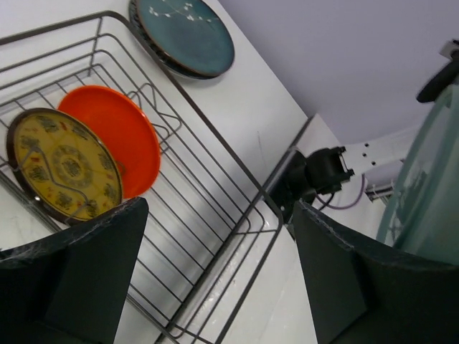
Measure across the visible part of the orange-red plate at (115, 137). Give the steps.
Real span ~ 14.1 cm
Opposite edges: (81, 86), (153, 182)
Apparent span = sqrt((153 - 81)**2 + (182 - 86)**2) = 120 px
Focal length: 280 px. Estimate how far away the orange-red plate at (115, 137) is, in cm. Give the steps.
Distance from the camera = focal length * real span / apparent span = 280 * 14.1 / 120 = 32.9 cm
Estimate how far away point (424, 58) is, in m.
0.62
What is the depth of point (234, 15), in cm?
77.6
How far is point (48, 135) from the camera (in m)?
0.31
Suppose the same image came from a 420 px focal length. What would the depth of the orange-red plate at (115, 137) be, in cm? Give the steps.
Distance from the camera = focal length * real span / apparent span = 420 * 14.1 / 120 = 49.4 cm
